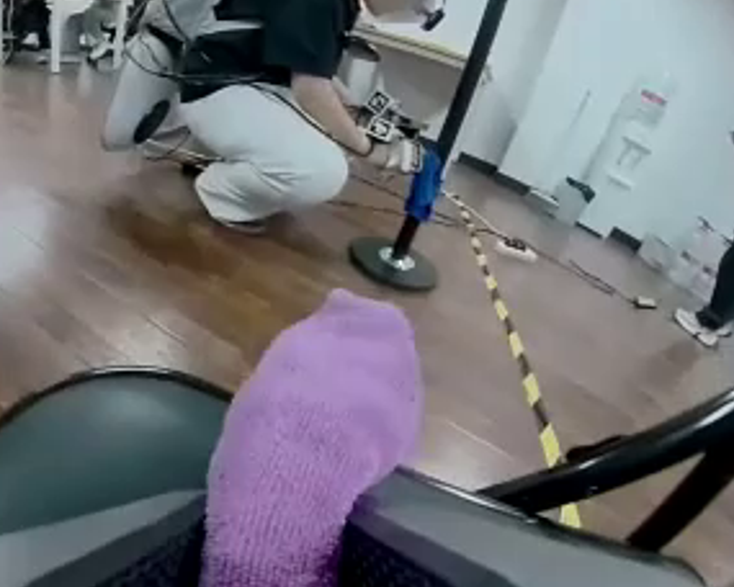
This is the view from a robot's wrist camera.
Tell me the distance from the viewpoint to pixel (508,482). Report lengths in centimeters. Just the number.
21.3

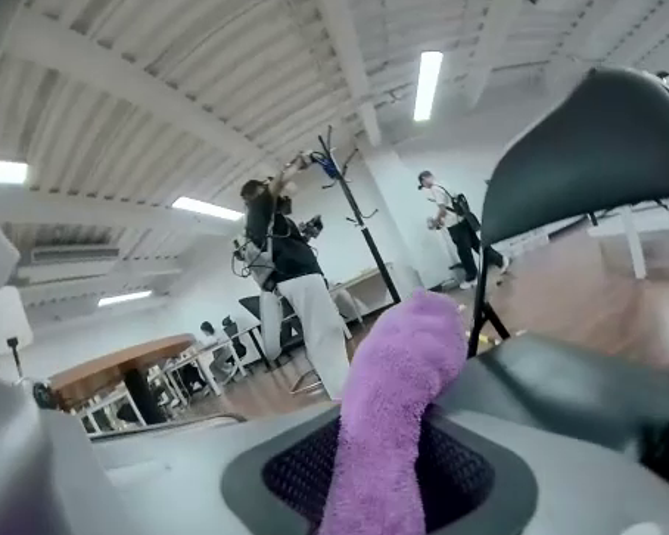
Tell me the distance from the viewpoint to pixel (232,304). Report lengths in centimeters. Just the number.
446.4

